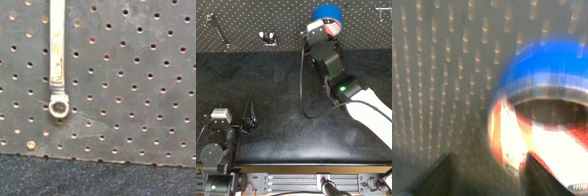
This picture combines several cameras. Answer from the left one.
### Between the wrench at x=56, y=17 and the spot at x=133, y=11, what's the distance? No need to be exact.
6 cm

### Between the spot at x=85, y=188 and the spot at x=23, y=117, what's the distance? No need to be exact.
9 cm

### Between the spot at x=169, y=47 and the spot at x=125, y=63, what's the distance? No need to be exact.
4 cm

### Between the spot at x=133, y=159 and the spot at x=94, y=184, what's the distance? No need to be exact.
5 cm

